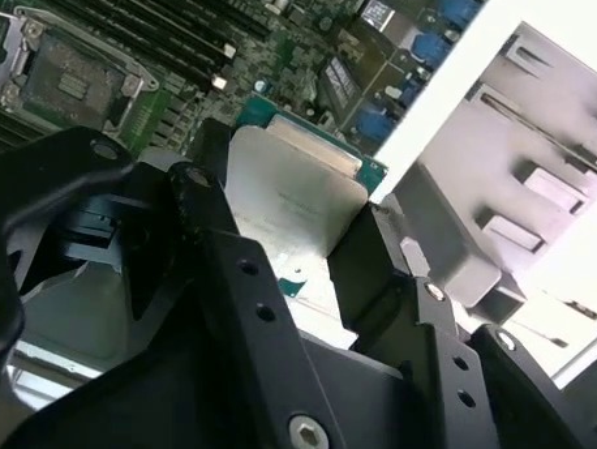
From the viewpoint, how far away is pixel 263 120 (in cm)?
13.5

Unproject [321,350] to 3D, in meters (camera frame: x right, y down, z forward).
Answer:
(0.004, 0.021, 0.089)

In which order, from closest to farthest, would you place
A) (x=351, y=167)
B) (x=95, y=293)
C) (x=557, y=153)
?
(x=351, y=167), (x=95, y=293), (x=557, y=153)

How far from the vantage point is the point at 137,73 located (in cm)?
33.9

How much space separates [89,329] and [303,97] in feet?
0.679

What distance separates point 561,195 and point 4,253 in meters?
0.428

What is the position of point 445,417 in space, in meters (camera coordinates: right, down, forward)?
(0.022, 0.029, 0.081)

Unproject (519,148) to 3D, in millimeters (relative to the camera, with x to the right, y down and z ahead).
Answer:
(167, -58, 404)

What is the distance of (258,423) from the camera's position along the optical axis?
6.1 centimetres

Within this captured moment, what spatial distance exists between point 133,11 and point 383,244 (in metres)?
0.267

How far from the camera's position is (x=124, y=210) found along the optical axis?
99 mm

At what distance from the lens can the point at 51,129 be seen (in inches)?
13.89

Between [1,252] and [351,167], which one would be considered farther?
[351,167]

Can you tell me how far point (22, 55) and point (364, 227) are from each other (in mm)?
290

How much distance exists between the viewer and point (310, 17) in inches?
13.13

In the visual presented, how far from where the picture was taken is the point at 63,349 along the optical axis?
273 millimetres

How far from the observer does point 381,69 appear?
24.6cm

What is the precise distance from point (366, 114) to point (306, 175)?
121 millimetres

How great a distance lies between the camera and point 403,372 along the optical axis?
100 millimetres

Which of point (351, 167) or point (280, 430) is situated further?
point (351, 167)

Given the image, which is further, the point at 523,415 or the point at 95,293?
the point at 95,293

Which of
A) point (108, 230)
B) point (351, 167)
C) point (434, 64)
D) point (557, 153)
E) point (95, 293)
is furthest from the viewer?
point (557, 153)
